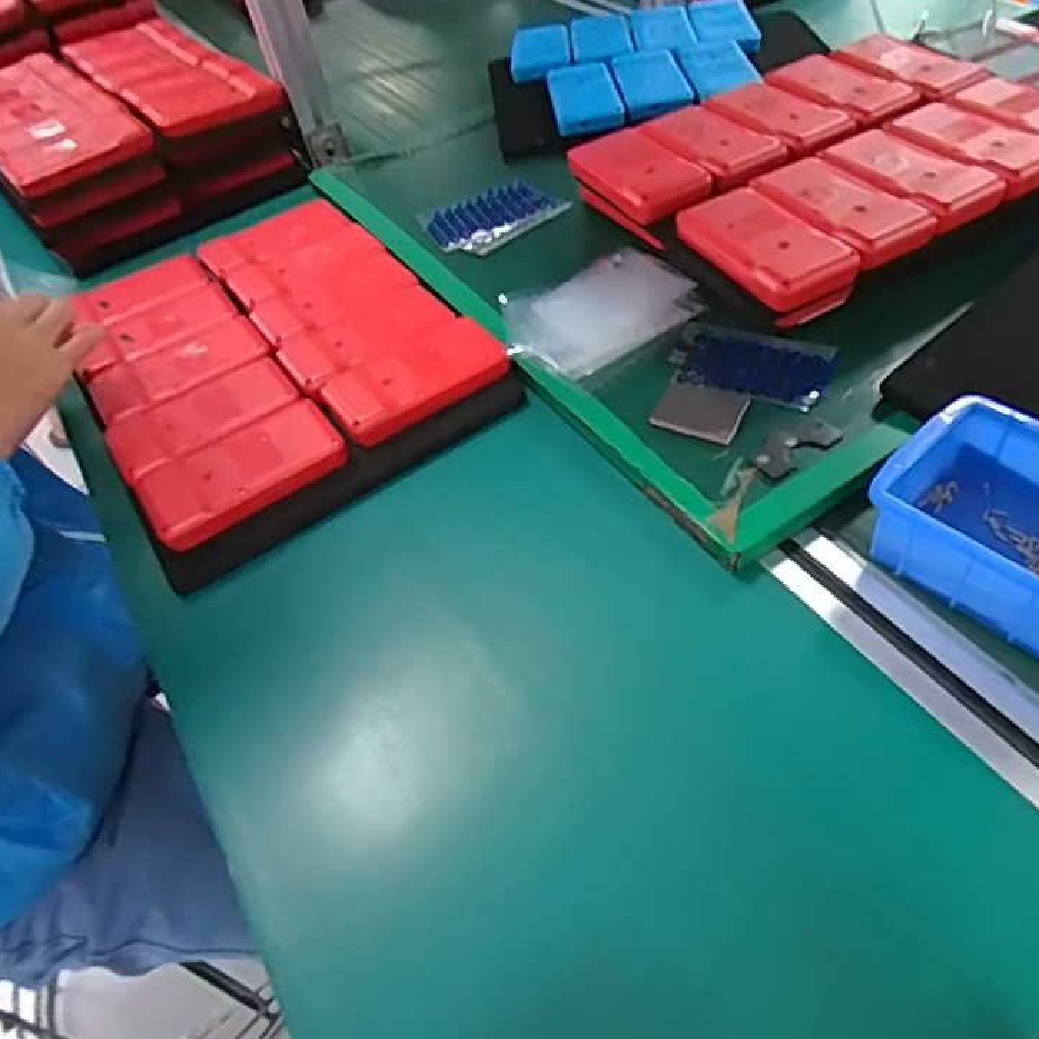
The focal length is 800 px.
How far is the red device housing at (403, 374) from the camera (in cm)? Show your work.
Edge pixels: (336, 422), (498, 341)
Actual size ~ 12.2 cm
Size in the image = sqrt((498 - 336)**2 + (422 - 341)**2) = 181 px
Distance = focal length * actual size / size in the image = 800 * 12.2 / 181 = 53.9 cm
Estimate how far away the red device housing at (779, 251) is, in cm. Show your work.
Edge pixels: (690, 208), (835, 293)
Actual size ~ 10.9 cm
Size in the image = sqrt((835 - 690)**2 + (293 - 208)**2) = 168 px
Distance = focal length * actual size / size in the image = 800 * 10.9 / 168 = 51.9 cm
